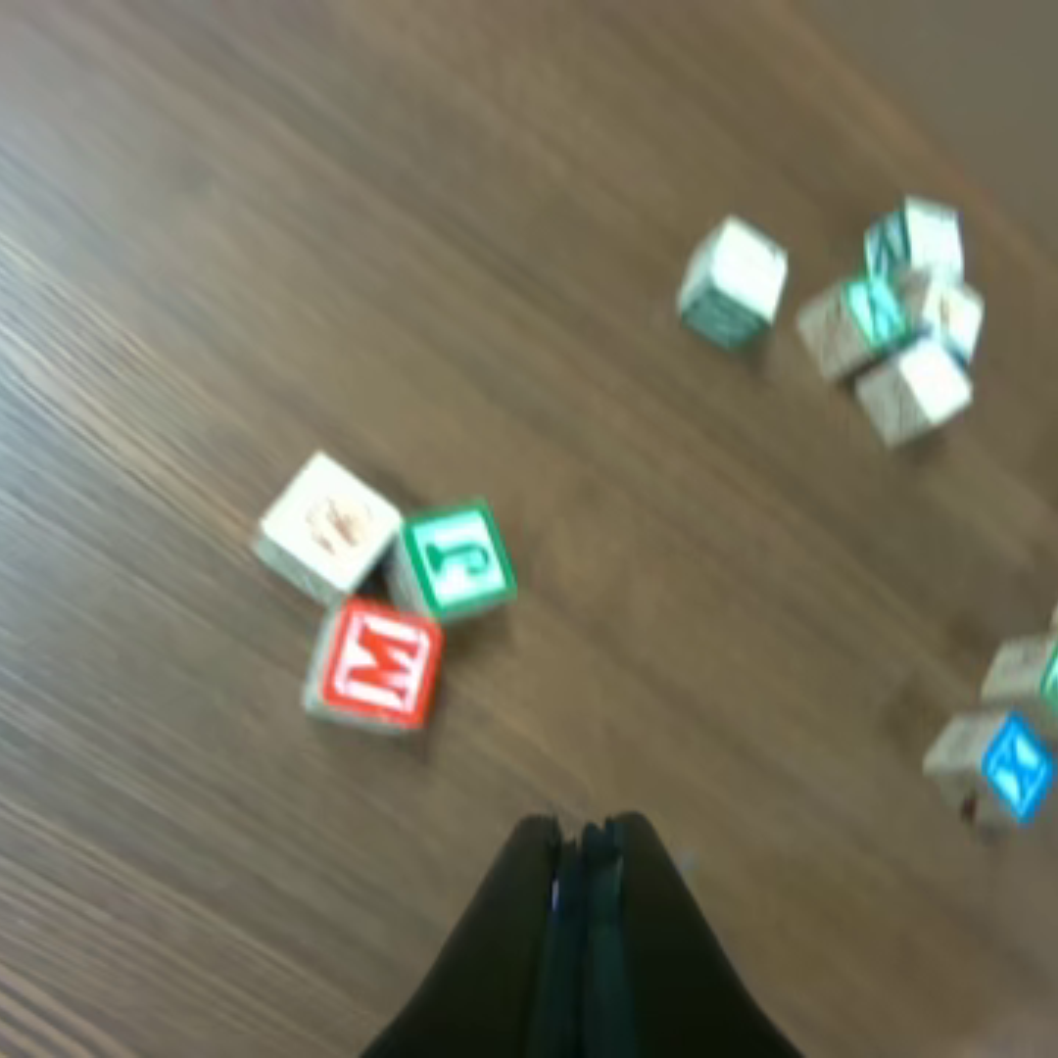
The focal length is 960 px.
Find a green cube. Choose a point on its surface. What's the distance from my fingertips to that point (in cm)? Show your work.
Where the fingertips would meet: pixel (581, 867), depth ≈ 9.5 cm
Green cube: pixel (454, 577), depth ≈ 28.6 cm
Ahead = object depth − fingertip depth = 28.6 − 9.5 = 19.1 cm
Right of the fingertips ≈ -4.0 cm
Down from the fingertips ≈ -1.9 cm
Straight-line distance = √(ahead² + right² + down²) = √(19.1² + (-4.0)² + (-1.9)²) = 19.6 cm
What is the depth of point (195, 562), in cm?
28.6
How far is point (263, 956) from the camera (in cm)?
26.6
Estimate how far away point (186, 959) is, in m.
0.26
